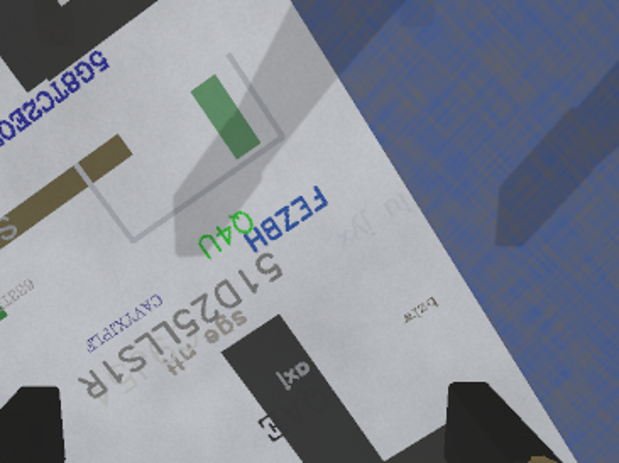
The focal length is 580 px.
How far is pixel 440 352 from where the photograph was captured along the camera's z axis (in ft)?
0.53

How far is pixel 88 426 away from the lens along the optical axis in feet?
0.50

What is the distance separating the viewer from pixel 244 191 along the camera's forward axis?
0.484 feet

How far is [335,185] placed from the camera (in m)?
0.15

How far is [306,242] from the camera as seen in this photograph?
0.15m

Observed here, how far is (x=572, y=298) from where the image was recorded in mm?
163

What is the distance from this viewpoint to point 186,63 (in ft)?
0.46

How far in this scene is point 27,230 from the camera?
0.467 ft
